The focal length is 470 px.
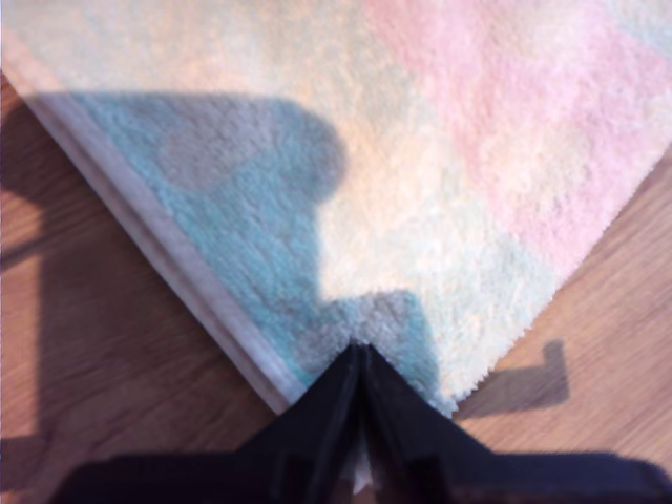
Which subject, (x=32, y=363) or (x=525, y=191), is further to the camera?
(x=525, y=191)

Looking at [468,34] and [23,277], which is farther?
[468,34]

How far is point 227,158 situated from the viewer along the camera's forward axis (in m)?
0.12

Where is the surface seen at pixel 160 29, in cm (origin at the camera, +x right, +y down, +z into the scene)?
(-4.4, -5.5, 11.5)

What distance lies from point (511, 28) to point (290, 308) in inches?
3.93

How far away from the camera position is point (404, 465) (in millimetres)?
75

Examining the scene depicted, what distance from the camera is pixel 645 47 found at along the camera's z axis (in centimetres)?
14.4

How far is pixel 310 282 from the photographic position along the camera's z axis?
0.12 meters

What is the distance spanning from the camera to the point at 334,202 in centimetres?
12.1

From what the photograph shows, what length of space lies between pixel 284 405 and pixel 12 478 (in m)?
0.06

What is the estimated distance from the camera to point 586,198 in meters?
0.14

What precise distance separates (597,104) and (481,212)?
50mm

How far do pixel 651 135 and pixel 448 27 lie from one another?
69mm

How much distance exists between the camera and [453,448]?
0.261 feet

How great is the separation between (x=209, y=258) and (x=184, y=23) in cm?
5.8

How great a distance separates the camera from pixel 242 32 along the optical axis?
0.392 ft

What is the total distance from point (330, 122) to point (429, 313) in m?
0.06

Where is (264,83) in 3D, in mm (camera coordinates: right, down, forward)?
(-20, -44, 120)

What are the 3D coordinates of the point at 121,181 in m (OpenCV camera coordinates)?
(-0.052, -0.018, 0.111)

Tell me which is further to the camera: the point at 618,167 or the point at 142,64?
the point at 618,167

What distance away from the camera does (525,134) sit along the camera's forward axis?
0.13m
